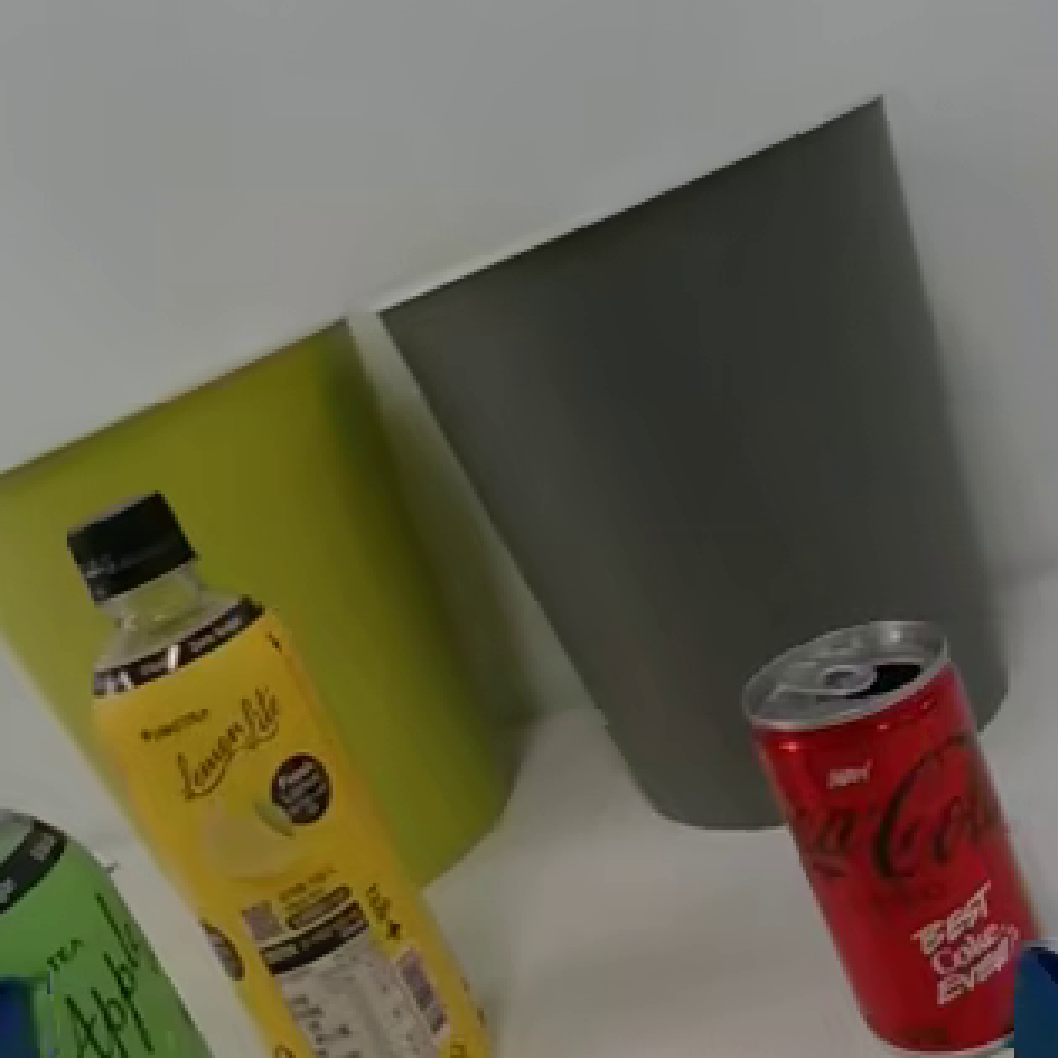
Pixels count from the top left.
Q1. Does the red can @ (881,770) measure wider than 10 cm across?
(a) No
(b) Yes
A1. (a) No

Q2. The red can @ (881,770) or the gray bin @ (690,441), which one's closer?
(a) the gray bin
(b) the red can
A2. (b) the red can

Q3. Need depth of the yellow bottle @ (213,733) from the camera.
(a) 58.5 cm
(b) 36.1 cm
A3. (b) 36.1 cm

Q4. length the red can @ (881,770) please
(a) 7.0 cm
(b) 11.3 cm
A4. (b) 11.3 cm

